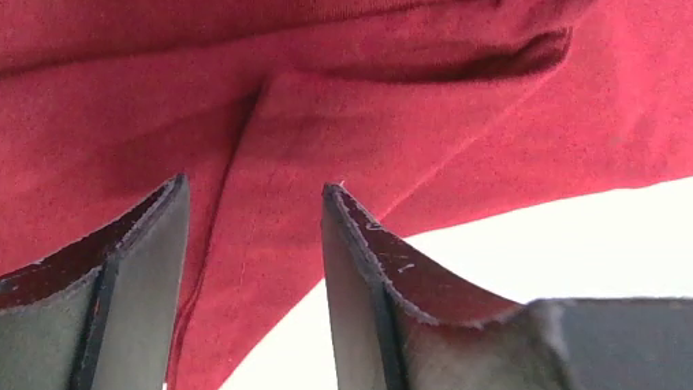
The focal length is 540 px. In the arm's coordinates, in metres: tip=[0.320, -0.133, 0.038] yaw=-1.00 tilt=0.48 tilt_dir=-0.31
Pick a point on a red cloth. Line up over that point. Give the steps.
Red cloth: at (428, 3)
Spot straight below the gripper: (234, 157)
Offset right in the picture ~ 0.065 m
Offset up in the picture ~ 0.039 m
Picture right, in the arm's axes = (cos(yaw), sin(yaw)) = (cos(-1.00), sin(-1.00)) = (0.540, -0.841)
Picture up, in the arm's axes = (-sin(yaw), cos(yaw)) = (0.841, 0.540)
Move = offset right * picture right + offset up * picture up = 0.065 * (0.540, -0.841) + 0.039 * (0.841, 0.540) = (0.068, -0.034) m
New position = tip + move = (0.320, -0.133) + (0.068, -0.034) = (0.388, -0.167) m
Length of the move = sqrt(0.068**2 + (-0.034)**2) = 0.076 m
Lined up before moving (within 0.02 m)? 0.076 >= 0.02, so no
